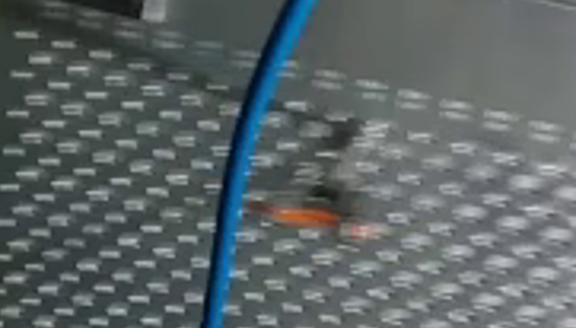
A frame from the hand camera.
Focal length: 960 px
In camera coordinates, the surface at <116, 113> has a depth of 0.482 metres.
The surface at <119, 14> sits 0.468 metres from the camera.
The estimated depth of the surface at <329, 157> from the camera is 0.469 metres.
